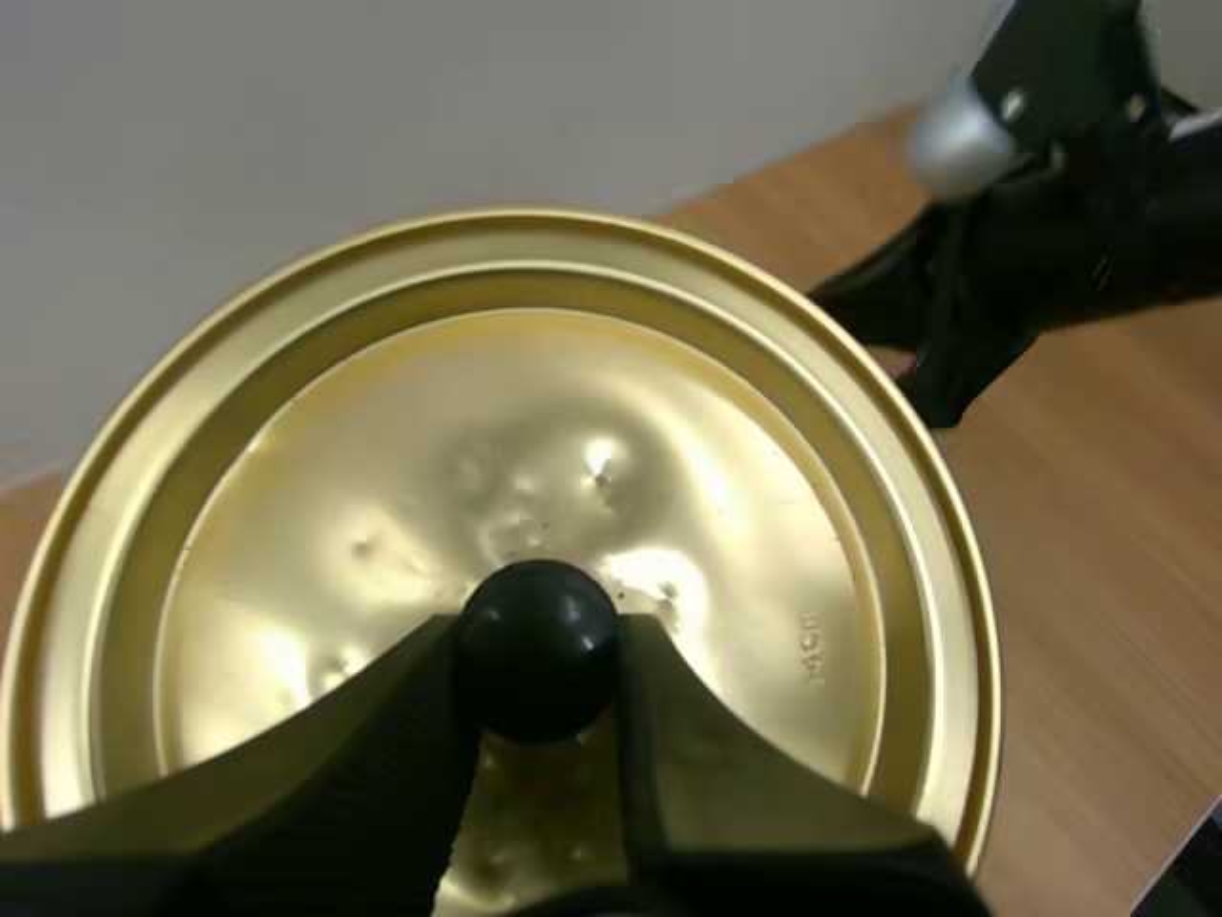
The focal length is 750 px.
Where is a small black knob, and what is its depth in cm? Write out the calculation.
Location: (537, 625)
Opposite edges: (536, 560), (536, 742)
Span in pixels = 742 − 560 = 182 px
Physical span ≈ 2.9 cm
Depth = focal length × physical span / span in pixels = 750 × 2.9 / 182 = 12.0 cm
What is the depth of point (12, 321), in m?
0.29
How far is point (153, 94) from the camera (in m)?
0.26
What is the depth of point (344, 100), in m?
0.31
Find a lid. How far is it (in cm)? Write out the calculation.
Location: (451, 400)
Opposite edges: (60, 510), (974, 548)
Span in pixels = √((974 − 60)² + (548 − 510)²) = 915 px
Physical span ≈ 16.8 cm
Depth = focal length × physical span / span in pixels = 750 × 16.8 / 915 = 13.8 cm
